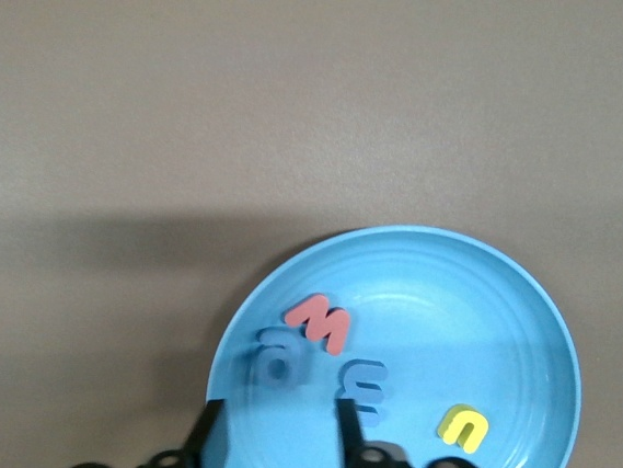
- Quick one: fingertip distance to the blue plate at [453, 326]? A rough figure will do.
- 0.12m
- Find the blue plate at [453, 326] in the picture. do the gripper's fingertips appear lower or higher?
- lower
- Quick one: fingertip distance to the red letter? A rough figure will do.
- 0.07m
